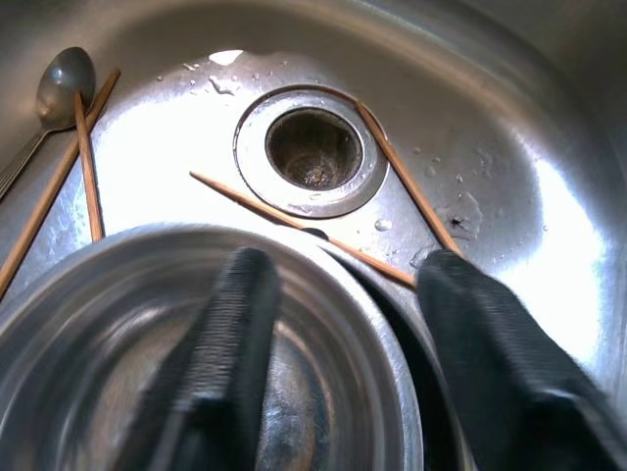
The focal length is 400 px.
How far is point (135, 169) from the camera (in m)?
0.245
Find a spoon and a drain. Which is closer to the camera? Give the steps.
Spoon: at (69, 74), depth: about 25.2 cm
Drain: at (308, 156), depth: about 27.9 cm
Compare the depths: 25.2 < 27.9
Answer: spoon
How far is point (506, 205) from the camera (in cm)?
26.5
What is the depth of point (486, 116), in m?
0.284
